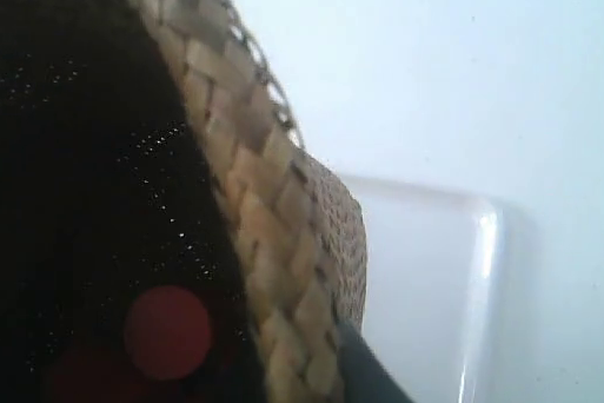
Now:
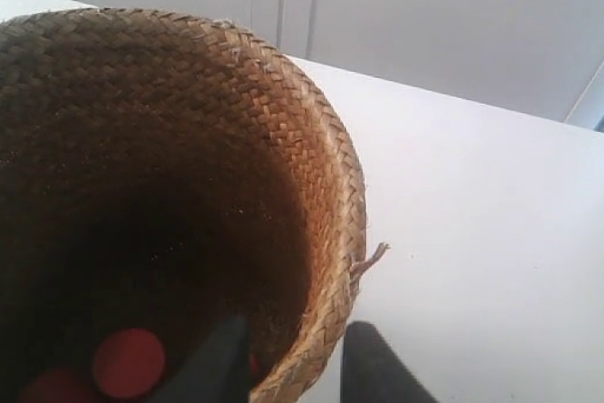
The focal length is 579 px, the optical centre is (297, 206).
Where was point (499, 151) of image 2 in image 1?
out of view
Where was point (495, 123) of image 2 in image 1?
out of view
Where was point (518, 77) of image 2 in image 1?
out of view
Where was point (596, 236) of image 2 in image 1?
out of view
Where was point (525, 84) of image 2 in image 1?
out of view
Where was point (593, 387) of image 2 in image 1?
out of view
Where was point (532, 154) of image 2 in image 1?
out of view
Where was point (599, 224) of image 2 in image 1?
out of view
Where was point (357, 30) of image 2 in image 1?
out of view
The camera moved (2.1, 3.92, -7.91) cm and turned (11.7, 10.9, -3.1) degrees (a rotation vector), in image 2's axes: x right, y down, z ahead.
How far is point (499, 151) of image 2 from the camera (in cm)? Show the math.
Match in image 1: out of view, so can't triangulate
Depth by eye ~ 63.9 cm
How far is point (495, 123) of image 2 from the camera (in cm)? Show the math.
Match in image 1: out of view, so can't triangulate
Depth by eye ~ 66.7 cm
